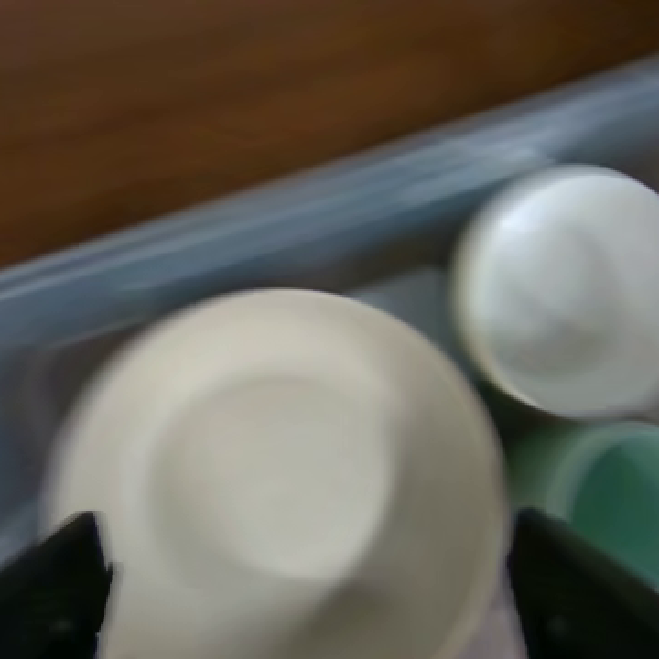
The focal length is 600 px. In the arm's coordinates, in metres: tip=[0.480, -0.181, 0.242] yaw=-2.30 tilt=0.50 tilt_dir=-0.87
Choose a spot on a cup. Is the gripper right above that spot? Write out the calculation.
Cup: at (615, 476)
Where the gripper would land: (279, 411)
Offset right in the picture: about 0.173 m
Offset up in the picture: about -0.030 m
Picture right, in the arm's axes = (cos(yaw), sin(yaw)) = (cos(-2.30), sin(-2.30)) = (-0.666, -0.746)
Picture up, in the arm's axes = (-sin(yaw), cos(yaw)) = (0.746, -0.666)
Move = offset right * picture right + offset up * picture up = 0.173 * (-0.666, -0.746) + (-0.030) * (0.746, -0.666) = (-0.138, -0.109) m
Goal = tip + move = (0.480, -0.181) + (-0.138, -0.109) = (0.342, -0.290) m
Length of the move = sqrt((-0.138)^2 + (-0.109)^2) = 0.176 m
Lined up (within 0.02 m)? 0.176 >= 0.02, so no
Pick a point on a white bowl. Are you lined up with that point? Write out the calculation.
White bowl: at (279, 454)
Where the gripper would land: (279, 411)
Offset right in the picture: about 0.002 m
Offset up in the picture: about -0.023 m
Picture right, in the arm's axes = (cos(yaw), sin(yaw)) = (cos(-2.30), sin(-2.30)) = (-0.666, -0.746)
Picture up, in the arm's axes = (-sin(yaw), cos(yaw)) = (0.746, -0.666)
Move = offset right * picture right + offset up * picture up = 0.002 * (-0.666, -0.746) + (-0.023) * (0.746, -0.666) = (-0.018, 0.014) m
Goal = tip + move = (0.480, -0.181) + (-0.018, 0.014) = (0.462, -0.167) m
Length of the move = sqrt((-0.018)^2 + 0.014^2) = 0.023 m
Lined up (within 0.02 m)? 0.023 >= 0.02, so no
